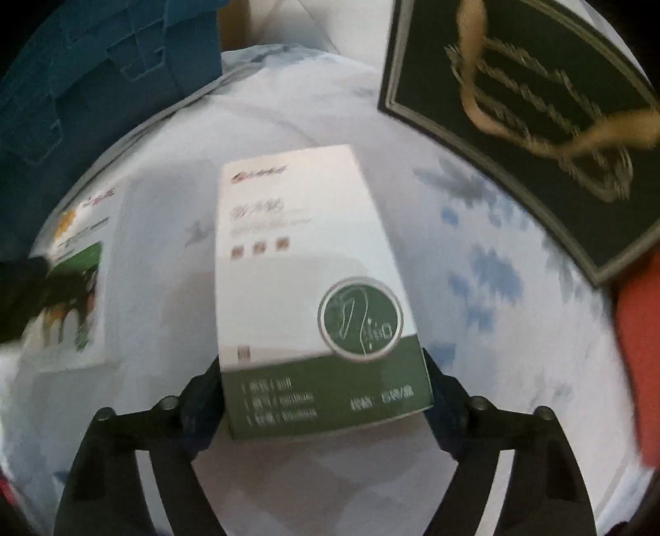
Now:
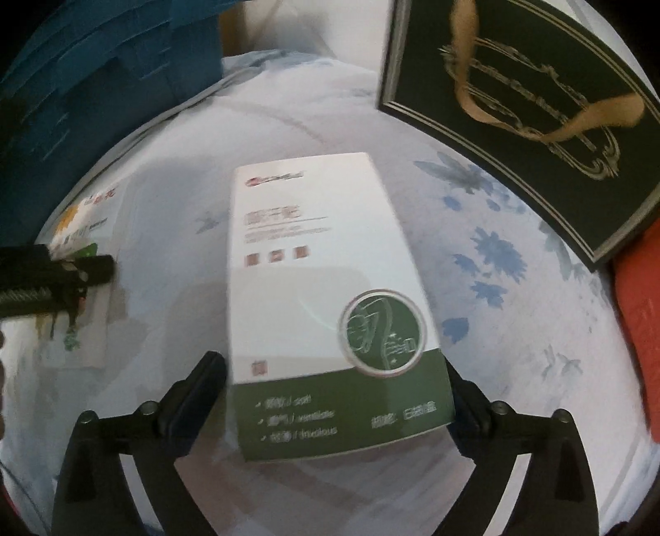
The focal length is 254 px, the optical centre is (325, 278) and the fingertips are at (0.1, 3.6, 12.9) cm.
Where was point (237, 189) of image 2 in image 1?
[224, 184]
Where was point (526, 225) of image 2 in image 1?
[528, 243]
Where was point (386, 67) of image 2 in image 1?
[388, 65]
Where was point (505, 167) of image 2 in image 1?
[511, 177]
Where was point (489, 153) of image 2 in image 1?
[494, 163]
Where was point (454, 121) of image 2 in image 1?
[458, 126]
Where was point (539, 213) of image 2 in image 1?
[543, 229]
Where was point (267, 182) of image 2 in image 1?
[252, 177]
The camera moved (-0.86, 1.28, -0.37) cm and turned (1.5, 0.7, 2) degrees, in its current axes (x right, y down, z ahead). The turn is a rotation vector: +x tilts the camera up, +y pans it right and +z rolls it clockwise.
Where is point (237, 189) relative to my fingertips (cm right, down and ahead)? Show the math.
Match in image 1: (224, 184)
Lens distortion: too large to triangulate
Estimated depth ≈ 13.6 cm
Right of the camera ≈ -5.2 cm
Down from the camera ≈ -5.2 cm
From the fingertips = (right, down, depth) − fingertips = (-5.2, -5.2, 13.6) − (0.1, 3.6, 12.9) = (-5.3, -8.8, 0.7) cm
Between the fingers? no
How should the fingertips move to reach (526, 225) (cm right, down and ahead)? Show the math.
Match in image 1: (528, 243)
Lens distortion: too large to triangulate
Estimated depth ≈ 16.4 cm
Right of the camera ≈ 17.3 cm
Down from the camera ≈ -4.5 cm
From the fingertips = (right, down, depth) − fingertips = (17.3, -4.5, 16.4) − (0.1, 3.6, 12.9) = (17.2, -8.1, 3.5) cm
Between the fingers? no
